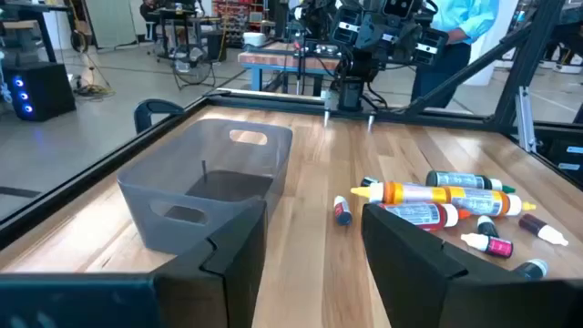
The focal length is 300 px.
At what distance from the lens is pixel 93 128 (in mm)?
2719

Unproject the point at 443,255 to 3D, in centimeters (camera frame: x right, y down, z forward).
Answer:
(3.4, 2.0, 6.6)

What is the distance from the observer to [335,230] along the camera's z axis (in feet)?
1.15

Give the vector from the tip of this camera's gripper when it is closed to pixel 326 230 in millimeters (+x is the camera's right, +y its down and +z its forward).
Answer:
(29, 56, 240)

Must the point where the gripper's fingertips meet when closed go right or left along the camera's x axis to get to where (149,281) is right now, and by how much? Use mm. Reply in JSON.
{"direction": "left", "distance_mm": 27}

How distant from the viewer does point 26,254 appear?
29.0cm

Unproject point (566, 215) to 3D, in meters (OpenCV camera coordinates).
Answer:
(0.377, 0.068, 0.404)

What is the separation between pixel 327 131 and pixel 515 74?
0.43 meters

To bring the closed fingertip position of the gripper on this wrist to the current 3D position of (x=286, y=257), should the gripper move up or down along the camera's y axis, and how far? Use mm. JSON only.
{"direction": "down", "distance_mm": 76}

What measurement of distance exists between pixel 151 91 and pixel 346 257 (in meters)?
4.08

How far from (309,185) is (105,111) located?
3427 millimetres

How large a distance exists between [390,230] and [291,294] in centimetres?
21.2

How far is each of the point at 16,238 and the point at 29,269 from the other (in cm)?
5.8

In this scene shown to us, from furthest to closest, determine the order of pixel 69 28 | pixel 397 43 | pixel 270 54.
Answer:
pixel 69 28
pixel 270 54
pixel 397 43

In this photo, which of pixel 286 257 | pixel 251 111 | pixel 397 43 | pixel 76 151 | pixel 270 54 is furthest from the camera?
pixel 76 151

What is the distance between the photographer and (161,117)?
25.03 inches

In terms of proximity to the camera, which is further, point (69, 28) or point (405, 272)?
point (69, 28)

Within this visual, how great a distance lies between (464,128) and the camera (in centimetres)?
71.5

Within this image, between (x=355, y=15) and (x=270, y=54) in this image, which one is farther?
(x=270, y=54)

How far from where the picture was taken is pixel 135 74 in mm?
4348

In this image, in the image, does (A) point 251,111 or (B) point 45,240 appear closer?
(B) point 45,240

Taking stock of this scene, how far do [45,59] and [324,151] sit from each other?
4103 millimetres

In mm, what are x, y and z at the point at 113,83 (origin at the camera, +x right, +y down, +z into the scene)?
(-2429, -1120, 3949)

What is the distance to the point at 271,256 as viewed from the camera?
0.31 meters

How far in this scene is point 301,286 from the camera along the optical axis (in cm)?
27.6

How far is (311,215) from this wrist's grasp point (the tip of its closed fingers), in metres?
0.27

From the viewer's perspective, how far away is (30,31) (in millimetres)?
2941
